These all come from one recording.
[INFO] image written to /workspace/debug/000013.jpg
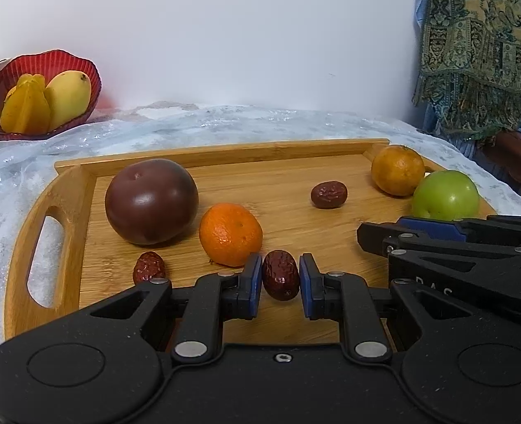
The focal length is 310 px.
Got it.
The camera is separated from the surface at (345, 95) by 65.4 centimetres.
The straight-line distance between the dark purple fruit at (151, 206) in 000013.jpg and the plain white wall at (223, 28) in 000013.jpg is 47.9 centimetres.
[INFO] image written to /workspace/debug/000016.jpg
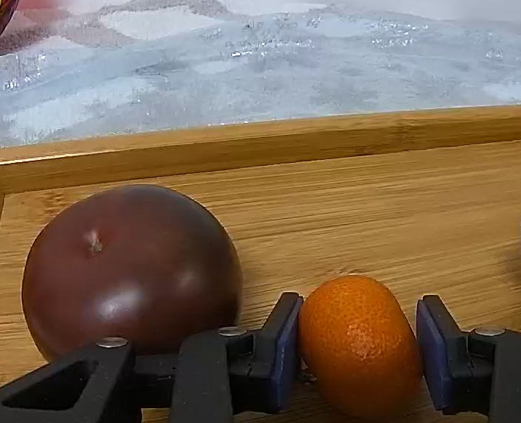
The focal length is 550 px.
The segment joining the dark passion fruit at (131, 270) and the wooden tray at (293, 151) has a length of 12.4 centimetres.
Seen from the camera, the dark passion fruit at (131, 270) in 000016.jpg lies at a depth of 14.0 centimetres.
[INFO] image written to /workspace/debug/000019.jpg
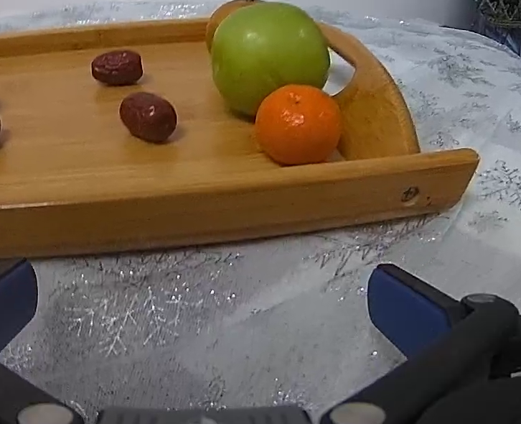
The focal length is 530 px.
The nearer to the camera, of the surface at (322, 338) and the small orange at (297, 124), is the surface at (322, 338).
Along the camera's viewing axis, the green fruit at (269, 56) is 23.9 centimetres out.
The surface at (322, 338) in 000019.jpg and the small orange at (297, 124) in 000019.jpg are 9.2 centimetres apart.
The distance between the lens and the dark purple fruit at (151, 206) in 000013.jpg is 18.3 centimetres.
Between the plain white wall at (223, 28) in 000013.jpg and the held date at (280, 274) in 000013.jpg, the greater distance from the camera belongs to the plain white wall.
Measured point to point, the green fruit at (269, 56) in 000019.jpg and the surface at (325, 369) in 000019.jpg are 14.6 centimetres apart.
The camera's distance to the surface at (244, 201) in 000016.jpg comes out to 22.7 centimetres.
